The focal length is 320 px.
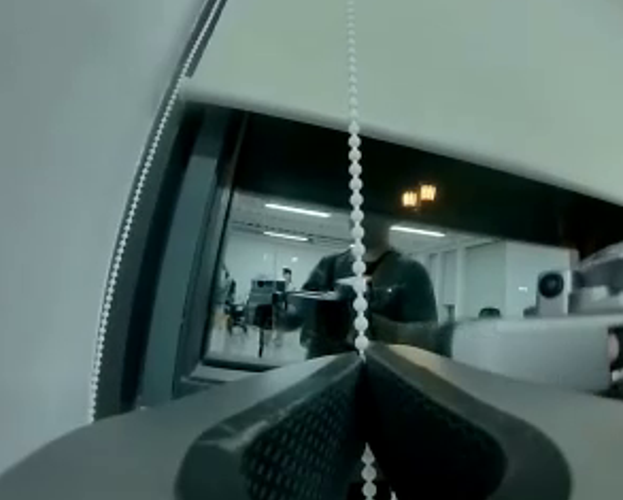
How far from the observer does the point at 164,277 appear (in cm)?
31.8

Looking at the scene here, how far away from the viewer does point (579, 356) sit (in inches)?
4.37

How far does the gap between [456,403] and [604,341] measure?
0.10 metres

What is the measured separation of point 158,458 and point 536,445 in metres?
0.07

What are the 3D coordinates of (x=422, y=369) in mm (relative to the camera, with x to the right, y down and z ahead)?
(31, 35, 88)

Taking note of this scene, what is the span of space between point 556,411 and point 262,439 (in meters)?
0.06

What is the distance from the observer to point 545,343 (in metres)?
0.11

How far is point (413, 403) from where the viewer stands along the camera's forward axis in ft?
0.27

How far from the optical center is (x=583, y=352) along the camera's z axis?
11.1cm

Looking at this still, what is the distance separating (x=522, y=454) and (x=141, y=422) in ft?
0.26

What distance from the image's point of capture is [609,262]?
14.6 cm

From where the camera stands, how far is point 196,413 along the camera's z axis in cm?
7.1

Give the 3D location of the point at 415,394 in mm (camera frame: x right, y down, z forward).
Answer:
(27, 40, 81)

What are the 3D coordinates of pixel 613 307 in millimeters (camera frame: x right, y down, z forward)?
(153, 36, 124)

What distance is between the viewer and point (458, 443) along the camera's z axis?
67 millimetres

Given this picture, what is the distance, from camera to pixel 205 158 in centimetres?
33.2
